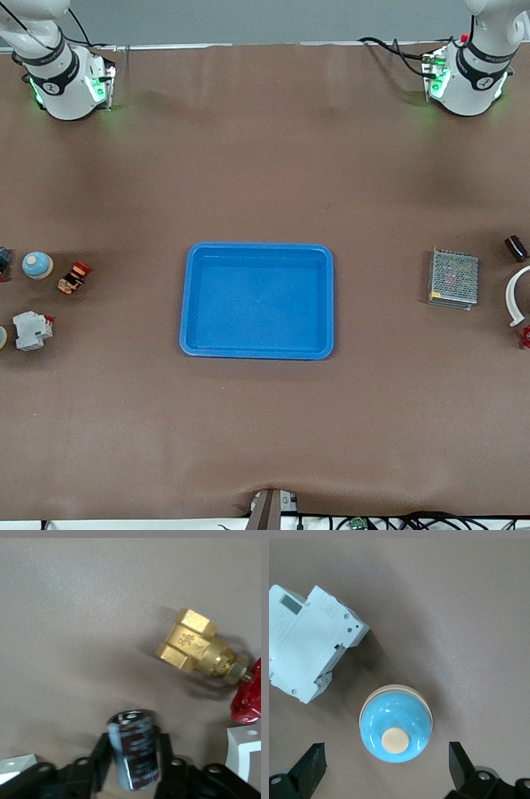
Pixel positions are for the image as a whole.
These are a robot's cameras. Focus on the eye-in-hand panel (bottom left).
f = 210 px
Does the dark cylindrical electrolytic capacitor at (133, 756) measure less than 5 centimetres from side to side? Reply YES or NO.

YES

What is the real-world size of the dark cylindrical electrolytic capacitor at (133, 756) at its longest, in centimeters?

5.2

